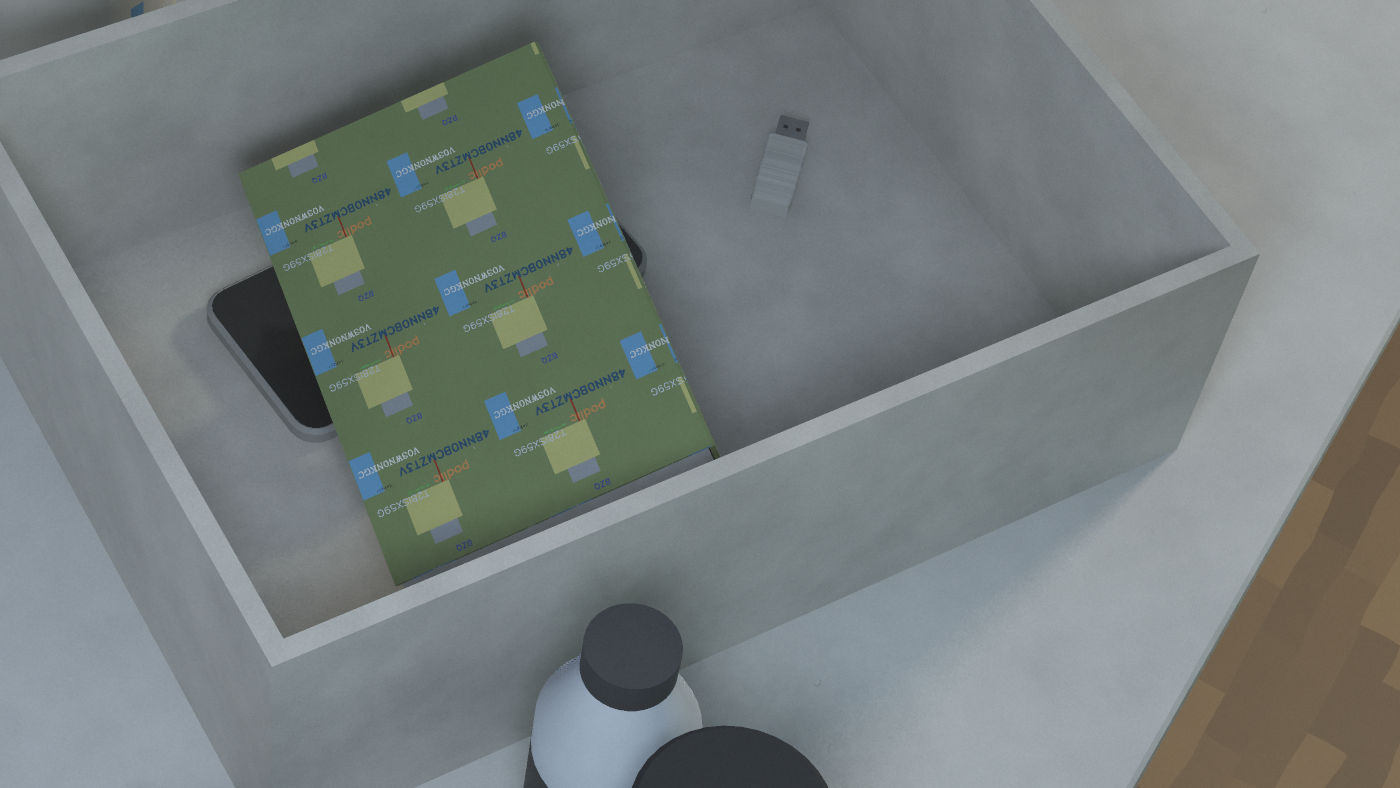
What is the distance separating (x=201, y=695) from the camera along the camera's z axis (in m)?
1.026

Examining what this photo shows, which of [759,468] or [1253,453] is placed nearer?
[759,468]

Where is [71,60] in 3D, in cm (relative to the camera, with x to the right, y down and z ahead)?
(-21.8, -11.6, 105.9)

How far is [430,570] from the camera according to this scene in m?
1.026

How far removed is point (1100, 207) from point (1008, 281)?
7.4 cm

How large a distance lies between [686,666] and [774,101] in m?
0.271

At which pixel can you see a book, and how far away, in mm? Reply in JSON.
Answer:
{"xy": [474, 317], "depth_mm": 1057}

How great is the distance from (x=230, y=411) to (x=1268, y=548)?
1.279ft

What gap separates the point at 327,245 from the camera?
1.077 meters

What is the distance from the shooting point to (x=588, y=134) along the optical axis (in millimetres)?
1218

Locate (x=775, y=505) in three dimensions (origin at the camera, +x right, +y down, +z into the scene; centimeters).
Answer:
(2.5, 3.7, 101.9)

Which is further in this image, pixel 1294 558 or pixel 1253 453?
pixel 1294 558

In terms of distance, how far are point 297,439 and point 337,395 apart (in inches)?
2.59

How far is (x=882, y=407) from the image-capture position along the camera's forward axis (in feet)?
3.308

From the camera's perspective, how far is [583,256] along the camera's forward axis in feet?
3.473

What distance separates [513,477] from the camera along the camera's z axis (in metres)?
1.033

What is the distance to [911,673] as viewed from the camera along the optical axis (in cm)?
109.0

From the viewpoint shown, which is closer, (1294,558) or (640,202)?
(640,202)
